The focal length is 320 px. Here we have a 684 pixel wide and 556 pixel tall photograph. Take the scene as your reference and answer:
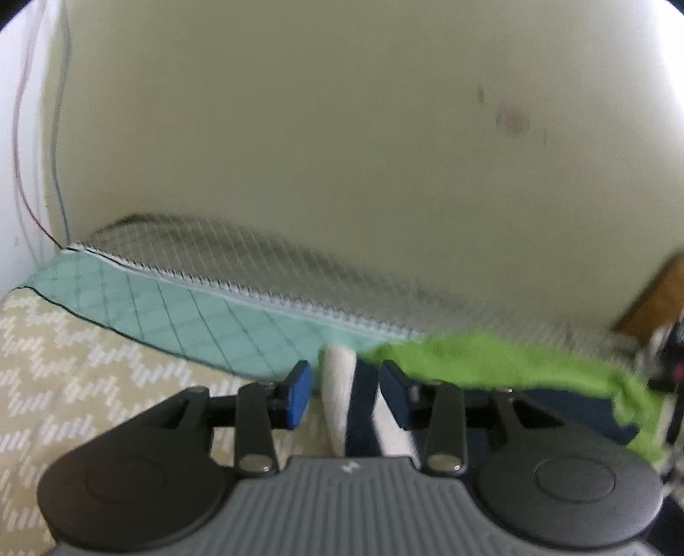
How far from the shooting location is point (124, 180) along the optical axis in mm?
293

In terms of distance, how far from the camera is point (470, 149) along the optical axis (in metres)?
0.275

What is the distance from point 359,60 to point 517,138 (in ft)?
0.570

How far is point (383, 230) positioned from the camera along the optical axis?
0.333 metres

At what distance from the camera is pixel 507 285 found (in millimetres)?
371

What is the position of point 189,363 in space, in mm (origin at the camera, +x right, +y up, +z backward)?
(-99, -43, -175)

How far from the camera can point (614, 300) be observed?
38.2cm

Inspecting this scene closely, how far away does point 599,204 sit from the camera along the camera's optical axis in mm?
299

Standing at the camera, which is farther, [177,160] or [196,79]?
[177,160]

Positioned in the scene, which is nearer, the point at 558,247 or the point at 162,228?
the point at 162,228

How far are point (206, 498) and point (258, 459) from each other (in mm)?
18

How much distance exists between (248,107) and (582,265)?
45.2cm

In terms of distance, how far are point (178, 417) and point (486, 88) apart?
331mm

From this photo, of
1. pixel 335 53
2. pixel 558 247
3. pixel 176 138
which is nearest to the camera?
pixel 335 53

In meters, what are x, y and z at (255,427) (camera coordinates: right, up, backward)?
(-0.025, -0.035, -0.075)

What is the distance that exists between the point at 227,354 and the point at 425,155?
249 mm

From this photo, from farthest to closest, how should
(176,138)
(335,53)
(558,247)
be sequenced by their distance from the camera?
(558,247) > (176,138) > (335,53)

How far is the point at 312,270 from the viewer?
1.000ft

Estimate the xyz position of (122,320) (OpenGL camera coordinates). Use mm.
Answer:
(-160, -19, -181)

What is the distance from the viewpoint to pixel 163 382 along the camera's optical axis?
0.158 meters

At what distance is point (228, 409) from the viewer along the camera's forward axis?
0.291 feet

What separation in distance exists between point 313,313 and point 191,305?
0.095m

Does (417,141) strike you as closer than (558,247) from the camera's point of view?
Yes
